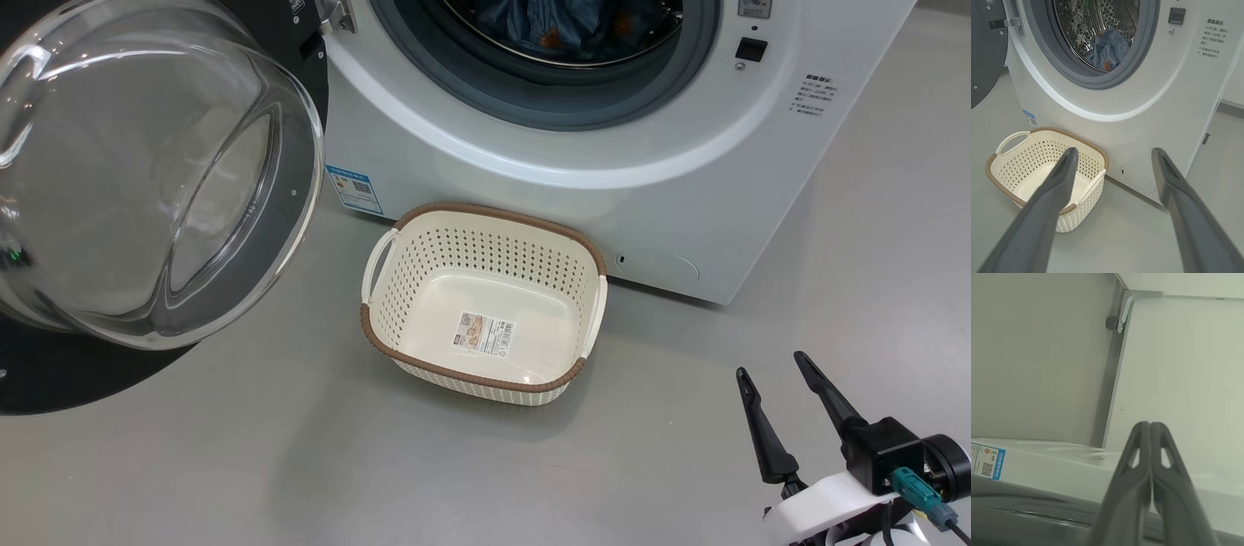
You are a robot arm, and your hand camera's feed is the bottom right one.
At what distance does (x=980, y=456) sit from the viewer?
0.630 meters

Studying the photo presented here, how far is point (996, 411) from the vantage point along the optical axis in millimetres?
742

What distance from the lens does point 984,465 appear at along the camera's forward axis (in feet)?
2.045

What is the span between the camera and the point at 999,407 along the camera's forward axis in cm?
74.5

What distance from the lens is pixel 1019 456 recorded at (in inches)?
23.43

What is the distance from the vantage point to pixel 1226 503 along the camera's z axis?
442 millimetres

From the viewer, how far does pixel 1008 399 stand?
2.493 feet
